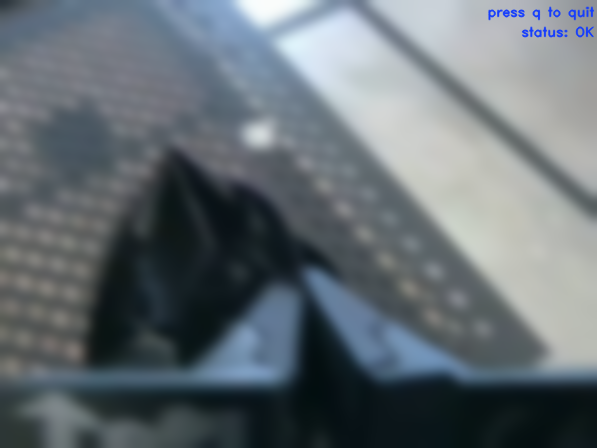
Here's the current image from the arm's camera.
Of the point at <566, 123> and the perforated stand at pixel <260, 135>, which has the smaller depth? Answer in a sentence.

Of the point at <566, 123> and the perforated stand at pixel <260, 135>, the lower depth value goes to the perforated stand at pixel <260, 135>.

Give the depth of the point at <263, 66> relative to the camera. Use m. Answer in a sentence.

The estimated depth of the point at <263, 66> from the camera is 0.235m.

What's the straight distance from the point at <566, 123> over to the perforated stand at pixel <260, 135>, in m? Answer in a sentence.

A straight line from the point at <566, 123> to the perforated stand at pixel <260, 135> would be 1.772m long.

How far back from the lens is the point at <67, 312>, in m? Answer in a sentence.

The range from the camera to the point at <67, 312> is 0.167m.

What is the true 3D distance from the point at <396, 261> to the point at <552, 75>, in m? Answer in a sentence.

The distance separating the point at <396, 261> and the point at <552, 75> is roughly 1.930m.

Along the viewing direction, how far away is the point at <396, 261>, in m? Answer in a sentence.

From the viewpoint of this photo, the point at <396, 261> is 0.187m away.

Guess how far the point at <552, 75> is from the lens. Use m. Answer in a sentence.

The distance from the camera to the point at <552, 75> is 1.716m.

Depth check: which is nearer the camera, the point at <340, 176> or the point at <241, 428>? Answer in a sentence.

Of the point at <340, 176> and the point at <241, 428>, the one in front from the camera's view is the point at <241, 428>.

